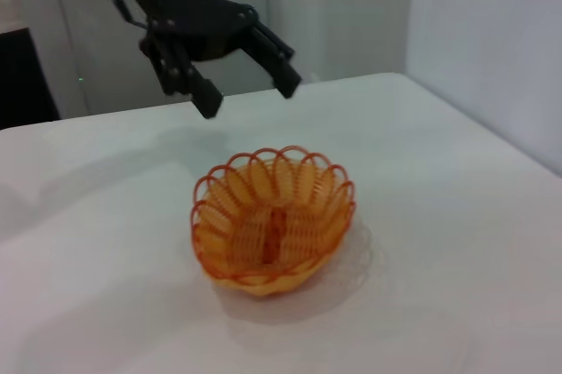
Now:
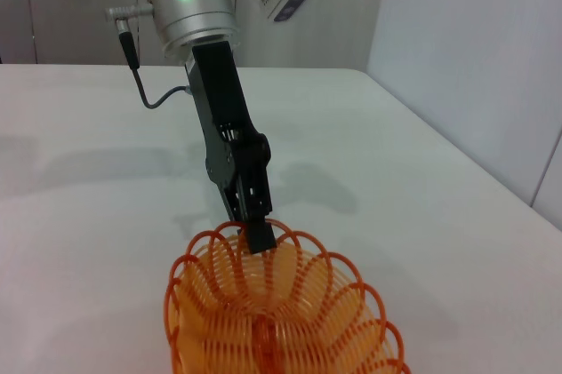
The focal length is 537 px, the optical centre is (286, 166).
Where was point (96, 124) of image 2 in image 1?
[132, 173]
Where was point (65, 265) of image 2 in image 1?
[106, 333]
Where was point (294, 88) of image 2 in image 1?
[329, 103]
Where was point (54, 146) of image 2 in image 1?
[92, 202]
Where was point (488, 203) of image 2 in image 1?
[553, 206]
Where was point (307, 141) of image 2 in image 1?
[346, 160]
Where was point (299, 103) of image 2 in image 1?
[335, 119]
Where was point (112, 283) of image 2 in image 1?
[153, 348]
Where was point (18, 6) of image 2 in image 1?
[61, 53]
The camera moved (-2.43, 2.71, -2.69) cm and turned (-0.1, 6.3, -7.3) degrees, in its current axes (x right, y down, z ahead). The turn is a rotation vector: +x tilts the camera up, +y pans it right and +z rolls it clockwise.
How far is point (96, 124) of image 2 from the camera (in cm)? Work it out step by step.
Same point in image 1: (132, 173)
Lens distortion: small
Corrected for the turn = (132, 173) rotated by (0.1, -6.3, 7.3) degrees = (66, 148)
Shift in x = 66 − 96 = -30 px
Pixels from centre = 66 − 286 = -220 px
Depth = (focal length × move right − pixels from centre × move ahead) / shift = (537 × (-2.43) − (-220) × (-2.69)) / (-30) = (-1304.91 − 591.8) / (-30) = -1896.71 / (-30) = 63.2 cm
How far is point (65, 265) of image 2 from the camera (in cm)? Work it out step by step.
Same point in image 1: (106, 333)
Lens distortion: small
Corrected for the turn = (106, 333) rotated by (0.1, -6.3, 7.3) degrees = (17, 311)
Shift in x = 17 − 65 = -48 px
Pixels from centre = 17 − 286 = -269 px
Depth = (focal length × move right − pixels from centre × move ahead) / shift = (537 × (-2.43) − (-269) × (-2.69)) / (-48) = (-1304.91 − 723.61) / (-48) = -2028.52 / (-48) = 42.3 cm
